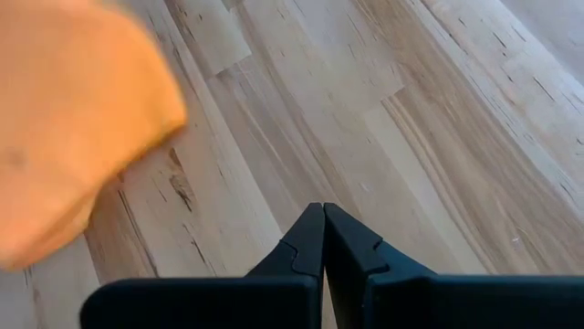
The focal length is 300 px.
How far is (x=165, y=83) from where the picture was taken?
8.75 inches

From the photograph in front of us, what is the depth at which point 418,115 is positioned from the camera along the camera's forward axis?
0.679ft

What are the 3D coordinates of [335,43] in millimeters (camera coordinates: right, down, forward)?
(29, -94, 228)

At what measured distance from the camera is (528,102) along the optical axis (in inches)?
7.83

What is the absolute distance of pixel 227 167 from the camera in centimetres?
21.6

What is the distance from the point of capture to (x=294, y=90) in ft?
0.734

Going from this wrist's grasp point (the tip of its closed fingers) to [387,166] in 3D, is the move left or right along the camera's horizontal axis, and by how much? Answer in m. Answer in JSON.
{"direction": "right", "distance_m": 0.050}

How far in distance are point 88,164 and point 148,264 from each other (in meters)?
0.080

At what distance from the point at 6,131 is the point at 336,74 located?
0.757 feet

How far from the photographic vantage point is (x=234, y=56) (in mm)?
237

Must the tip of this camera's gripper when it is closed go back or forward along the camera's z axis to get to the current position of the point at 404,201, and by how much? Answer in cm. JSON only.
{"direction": "forward", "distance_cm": 8.6}

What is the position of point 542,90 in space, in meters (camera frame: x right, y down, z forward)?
(0.167, -0.051, 0.200)

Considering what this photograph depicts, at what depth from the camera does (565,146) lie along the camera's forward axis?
0.190 metres

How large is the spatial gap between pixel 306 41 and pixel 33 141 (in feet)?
0.678

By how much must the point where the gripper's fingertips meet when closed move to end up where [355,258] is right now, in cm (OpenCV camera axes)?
(0.2, 0.2, -4.3)

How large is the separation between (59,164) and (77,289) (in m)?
0.089

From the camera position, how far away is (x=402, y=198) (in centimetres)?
19.5

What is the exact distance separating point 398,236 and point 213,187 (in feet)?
0.429

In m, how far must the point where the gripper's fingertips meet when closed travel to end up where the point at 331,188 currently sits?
0.094

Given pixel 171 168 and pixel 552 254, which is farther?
pixel 171 168

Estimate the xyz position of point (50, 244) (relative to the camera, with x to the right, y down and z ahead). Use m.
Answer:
(-0.168, 0.054, 0.199)

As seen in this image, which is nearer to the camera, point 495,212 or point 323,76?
point 495,212

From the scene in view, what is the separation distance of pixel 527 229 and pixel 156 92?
0.267m

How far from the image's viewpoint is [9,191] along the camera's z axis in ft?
0.614

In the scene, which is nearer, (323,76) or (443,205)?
(443,205)
